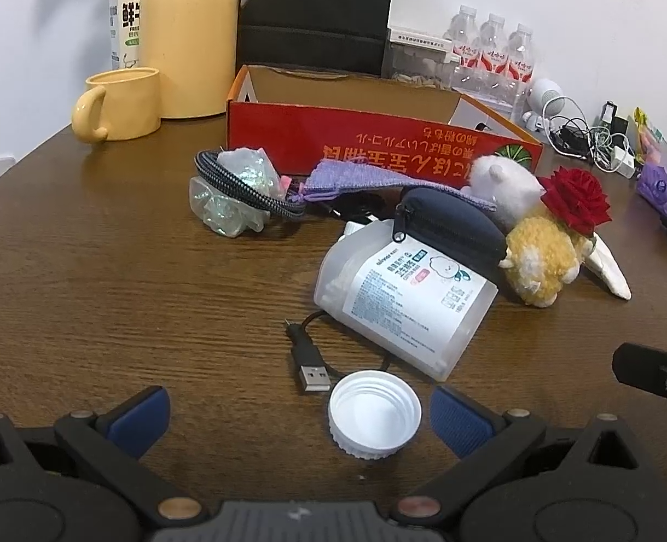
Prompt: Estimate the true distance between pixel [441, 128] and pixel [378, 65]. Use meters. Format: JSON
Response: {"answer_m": 0.313}

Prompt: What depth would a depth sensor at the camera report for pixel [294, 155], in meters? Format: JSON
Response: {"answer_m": 0.363}

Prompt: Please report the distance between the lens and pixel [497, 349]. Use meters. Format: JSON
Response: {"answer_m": 0.229}

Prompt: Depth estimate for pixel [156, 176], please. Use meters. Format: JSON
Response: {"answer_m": 0.351}

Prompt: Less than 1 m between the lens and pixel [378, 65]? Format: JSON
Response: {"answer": true}

